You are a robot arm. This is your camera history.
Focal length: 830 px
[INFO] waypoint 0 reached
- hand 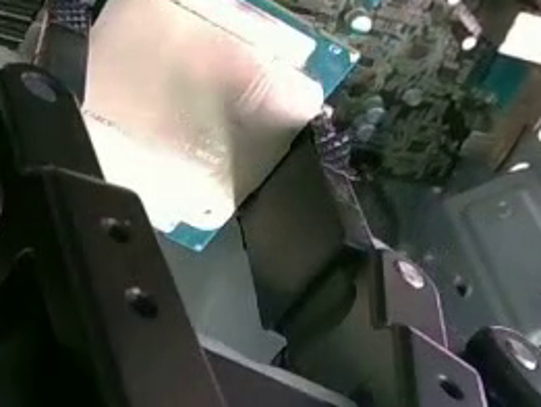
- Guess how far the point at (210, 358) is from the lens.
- 8.8 cm
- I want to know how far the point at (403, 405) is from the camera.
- 9.2 cm
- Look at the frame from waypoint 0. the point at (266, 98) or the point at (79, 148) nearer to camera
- the point at (79, 148)
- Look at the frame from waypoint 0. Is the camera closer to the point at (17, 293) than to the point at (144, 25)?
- yes
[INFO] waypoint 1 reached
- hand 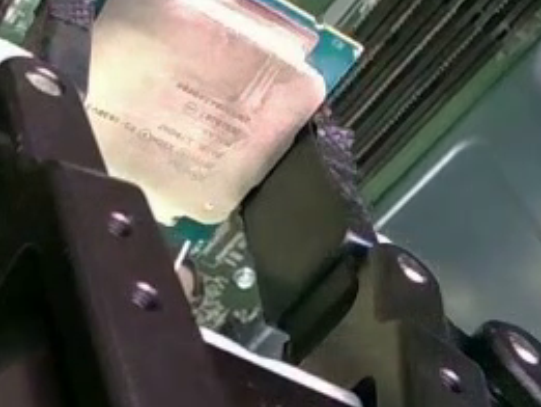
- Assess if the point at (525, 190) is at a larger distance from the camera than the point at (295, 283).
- yes
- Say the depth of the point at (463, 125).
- 26.3 cm
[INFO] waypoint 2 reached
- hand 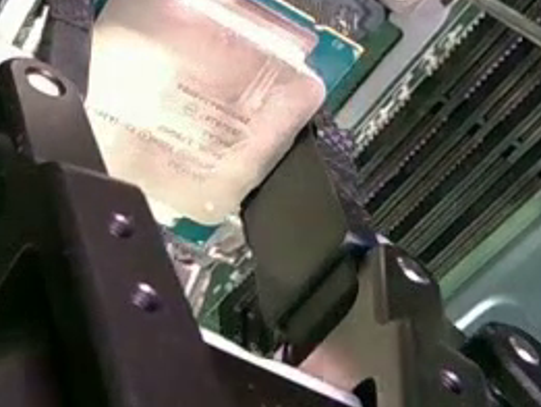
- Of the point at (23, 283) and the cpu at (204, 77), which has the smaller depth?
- the point at (23, 283)
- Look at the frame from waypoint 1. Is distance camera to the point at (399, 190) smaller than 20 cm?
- no
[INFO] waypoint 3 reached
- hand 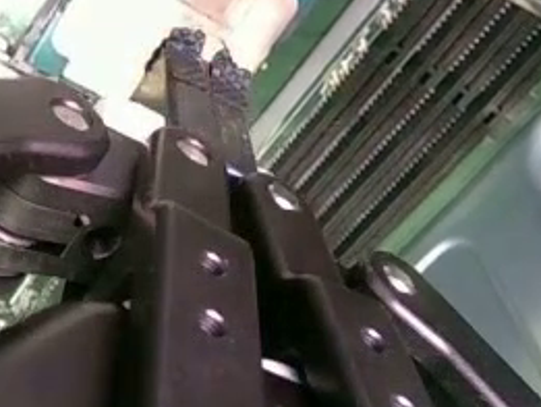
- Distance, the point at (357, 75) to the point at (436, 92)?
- 2.0 cm
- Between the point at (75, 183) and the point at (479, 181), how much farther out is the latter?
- 11.4 cm
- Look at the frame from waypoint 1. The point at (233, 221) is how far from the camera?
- 28.0 cm
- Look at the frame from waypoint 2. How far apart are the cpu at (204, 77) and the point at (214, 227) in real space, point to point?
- 3.6 cm
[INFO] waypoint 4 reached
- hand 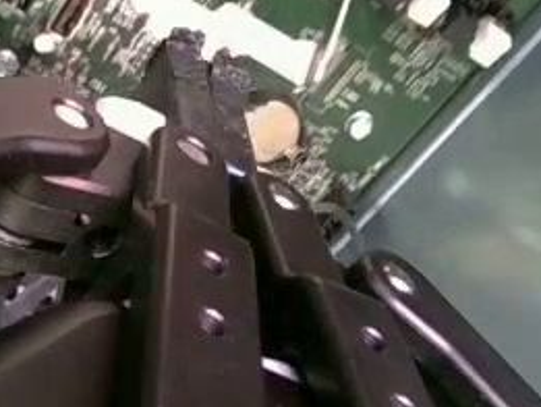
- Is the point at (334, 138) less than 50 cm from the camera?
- yes
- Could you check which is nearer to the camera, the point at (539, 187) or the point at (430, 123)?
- the point at (539, 187)
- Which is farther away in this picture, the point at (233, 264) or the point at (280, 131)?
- the point at (280, 131)
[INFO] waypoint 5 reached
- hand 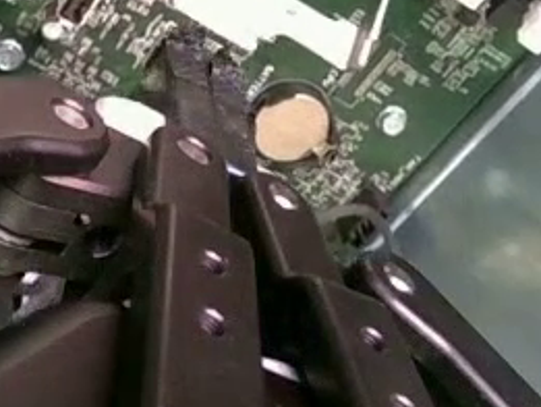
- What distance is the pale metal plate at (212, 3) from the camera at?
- 19.6 cm
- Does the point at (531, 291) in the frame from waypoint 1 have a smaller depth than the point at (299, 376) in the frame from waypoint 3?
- no
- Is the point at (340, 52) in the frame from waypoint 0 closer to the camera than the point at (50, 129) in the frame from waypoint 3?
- no
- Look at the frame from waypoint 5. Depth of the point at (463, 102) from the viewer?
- 22.5 cm
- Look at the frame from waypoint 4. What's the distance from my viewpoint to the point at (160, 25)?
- 21.3 cm
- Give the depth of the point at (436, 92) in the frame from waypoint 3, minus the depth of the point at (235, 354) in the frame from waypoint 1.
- 11.2 cm
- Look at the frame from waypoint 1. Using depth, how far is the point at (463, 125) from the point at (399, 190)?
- 2.8 cm
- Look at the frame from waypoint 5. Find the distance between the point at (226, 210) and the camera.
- 11.3 cm
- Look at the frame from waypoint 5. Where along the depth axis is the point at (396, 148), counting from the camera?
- 23.0 cm
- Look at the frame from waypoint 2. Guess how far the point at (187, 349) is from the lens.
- 7.6 cm
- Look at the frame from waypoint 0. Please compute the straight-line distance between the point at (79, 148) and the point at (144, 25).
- 4.3 cm
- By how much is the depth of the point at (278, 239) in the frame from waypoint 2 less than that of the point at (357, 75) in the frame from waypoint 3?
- 5.0 cm
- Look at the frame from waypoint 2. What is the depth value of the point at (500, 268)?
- 20.7 cm
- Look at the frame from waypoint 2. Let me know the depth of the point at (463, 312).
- 21.1 cm
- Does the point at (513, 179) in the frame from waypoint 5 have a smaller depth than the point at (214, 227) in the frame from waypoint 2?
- no
